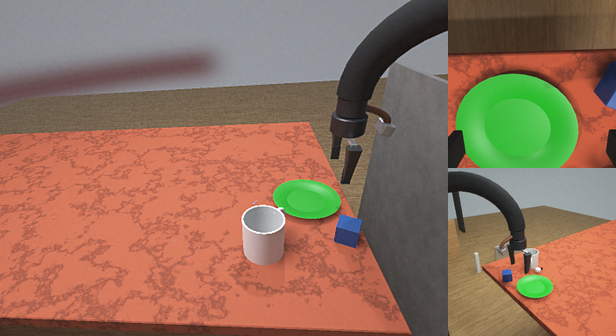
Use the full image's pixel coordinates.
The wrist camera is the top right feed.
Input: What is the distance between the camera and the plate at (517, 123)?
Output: About 238 mm.
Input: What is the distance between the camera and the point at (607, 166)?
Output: About 257 mm.
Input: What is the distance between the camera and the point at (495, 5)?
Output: About 928 mm.
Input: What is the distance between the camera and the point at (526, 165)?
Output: About 253 mm.
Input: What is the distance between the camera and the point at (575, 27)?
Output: About 936 mm.
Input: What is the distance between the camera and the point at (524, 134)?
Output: About 243 mm.
